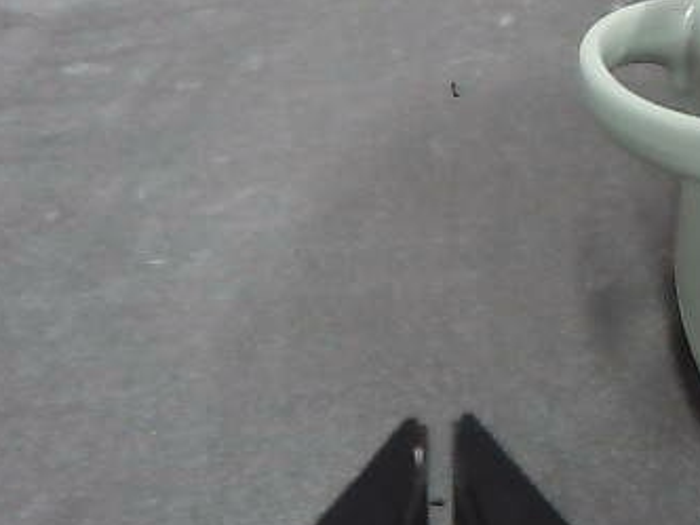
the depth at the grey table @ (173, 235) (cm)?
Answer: Its depth is about 40.1 centimetres.
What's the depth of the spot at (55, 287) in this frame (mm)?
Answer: I'd say 383 millimetres.
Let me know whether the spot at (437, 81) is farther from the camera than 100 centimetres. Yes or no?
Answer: No.
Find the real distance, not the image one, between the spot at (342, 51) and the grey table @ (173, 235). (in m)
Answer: Best guess: 0.181 metres.
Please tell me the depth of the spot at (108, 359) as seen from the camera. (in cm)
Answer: It's 34.2 centimetres away.
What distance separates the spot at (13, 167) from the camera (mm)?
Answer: 470 millimetres from the camera.
